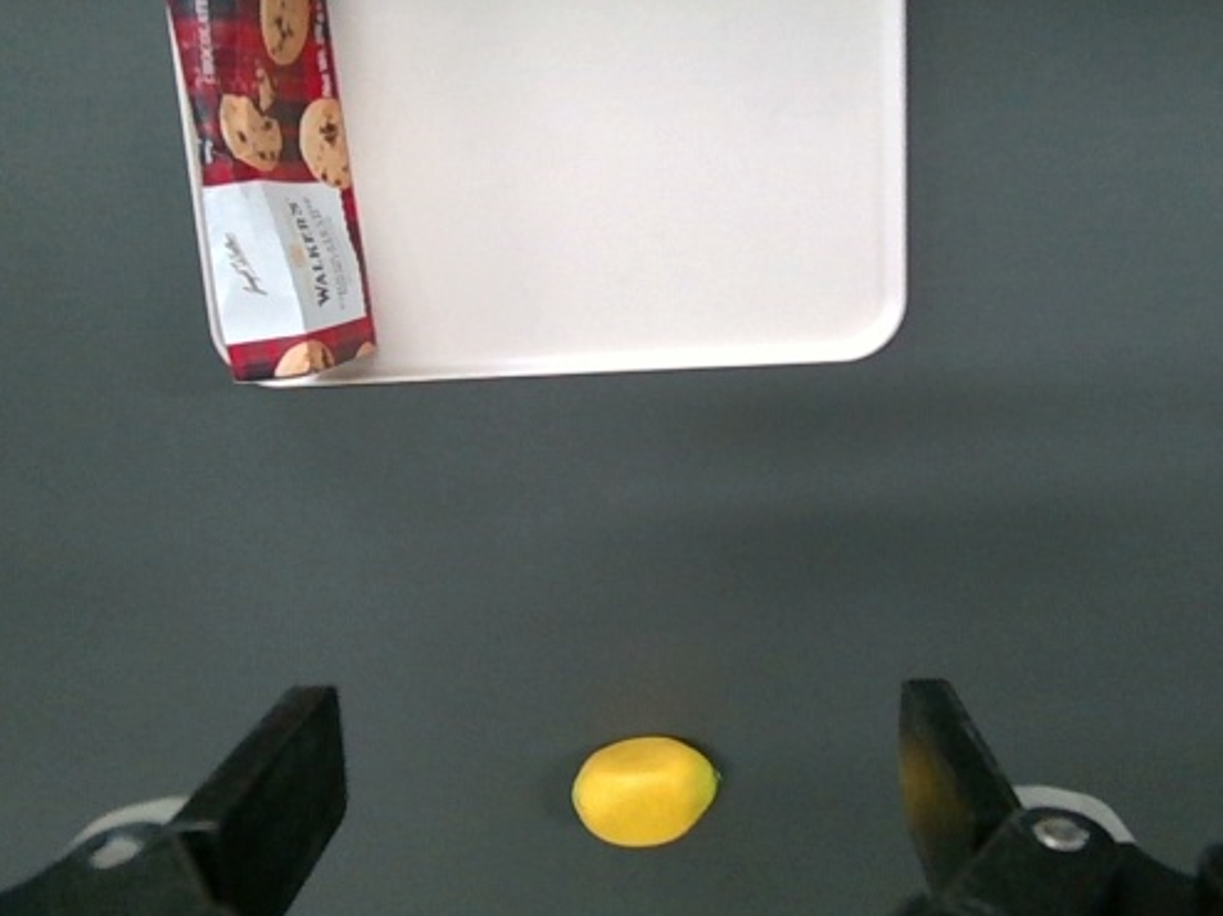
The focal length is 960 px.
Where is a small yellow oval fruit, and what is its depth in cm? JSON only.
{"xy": [642, 788], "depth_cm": 55.1}
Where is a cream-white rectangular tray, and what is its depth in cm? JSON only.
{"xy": [620, 63], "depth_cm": 50.6}
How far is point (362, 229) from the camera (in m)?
0.522
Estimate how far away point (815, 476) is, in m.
0.553
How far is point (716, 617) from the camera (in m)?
0.570
